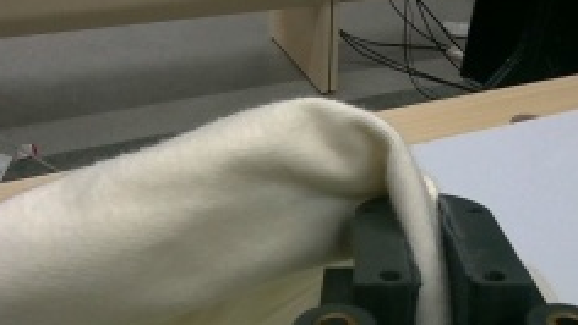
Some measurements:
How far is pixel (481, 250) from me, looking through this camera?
Estimated at 0.08 meters.
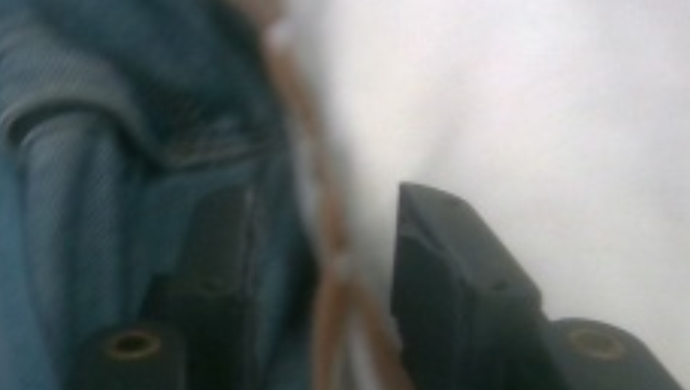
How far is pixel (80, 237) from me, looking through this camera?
Estimated at 0.16 meters.
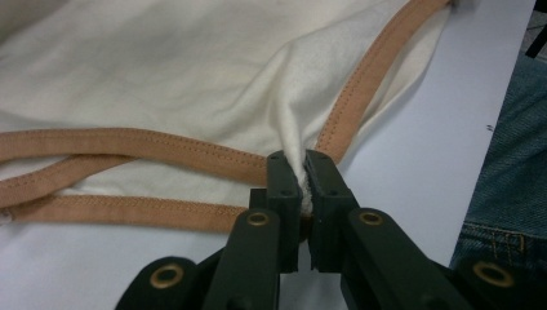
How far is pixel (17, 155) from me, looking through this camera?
Estimated at 0.12 meters.
